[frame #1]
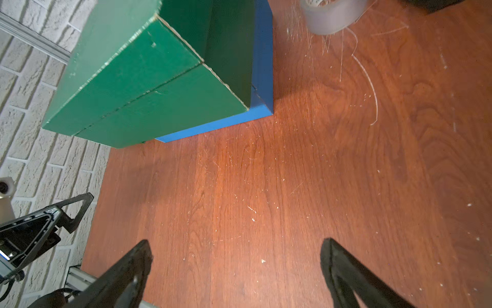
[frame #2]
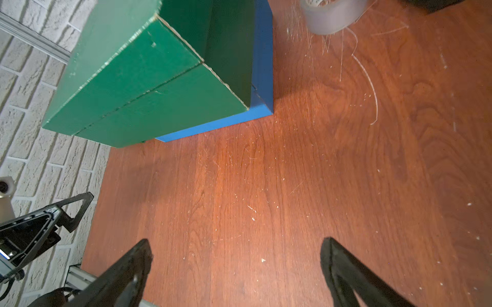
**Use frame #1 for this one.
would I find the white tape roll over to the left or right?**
right

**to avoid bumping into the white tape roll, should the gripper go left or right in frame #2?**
left

